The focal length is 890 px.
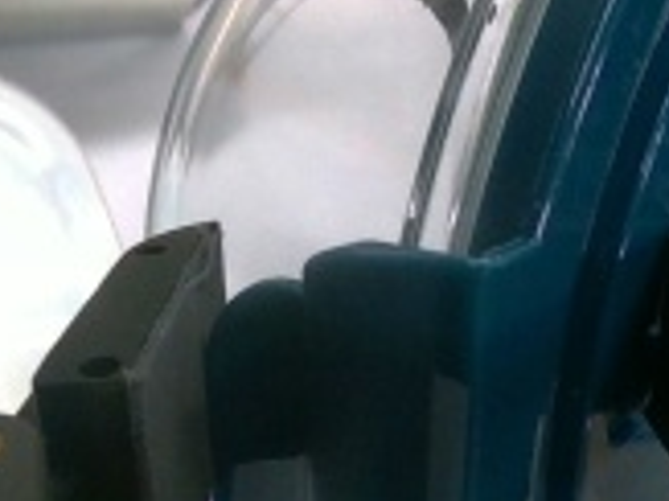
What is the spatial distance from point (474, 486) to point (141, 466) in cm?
3.2

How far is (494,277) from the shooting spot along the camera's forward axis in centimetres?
8.1

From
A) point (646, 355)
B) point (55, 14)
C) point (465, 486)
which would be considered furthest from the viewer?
point (55, 14)

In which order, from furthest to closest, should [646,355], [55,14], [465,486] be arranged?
[55,14], [646,355], [465,486]

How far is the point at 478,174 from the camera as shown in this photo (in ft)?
0.30

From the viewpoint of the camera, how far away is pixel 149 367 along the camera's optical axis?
0.263 feet

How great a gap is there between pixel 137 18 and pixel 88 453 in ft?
0.95

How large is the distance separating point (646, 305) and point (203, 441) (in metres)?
0.06

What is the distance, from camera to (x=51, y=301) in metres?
0.20

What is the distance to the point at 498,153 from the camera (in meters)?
0.09

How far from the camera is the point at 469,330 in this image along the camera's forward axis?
0.08 metres

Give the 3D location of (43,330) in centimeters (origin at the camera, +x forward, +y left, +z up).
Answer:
(19.8, 6.4, -1.8)

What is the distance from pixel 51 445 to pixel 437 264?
3.8 cm

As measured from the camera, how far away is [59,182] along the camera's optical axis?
21.9 centimetres

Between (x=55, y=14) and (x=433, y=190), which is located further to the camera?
(x=55, y=14)

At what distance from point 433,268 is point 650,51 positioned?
0.04 meters

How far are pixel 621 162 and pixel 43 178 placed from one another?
6.14 inches

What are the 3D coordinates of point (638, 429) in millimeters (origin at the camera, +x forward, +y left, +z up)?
(119, -42, -25)

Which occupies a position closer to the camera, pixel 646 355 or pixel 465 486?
pixel 465 486

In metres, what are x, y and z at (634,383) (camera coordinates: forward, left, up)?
(0.111, -0.039, -0.017)

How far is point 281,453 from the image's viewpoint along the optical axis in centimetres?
9.9

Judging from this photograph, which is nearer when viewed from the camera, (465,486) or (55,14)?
(465,486)

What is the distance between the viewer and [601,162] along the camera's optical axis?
0.10 m
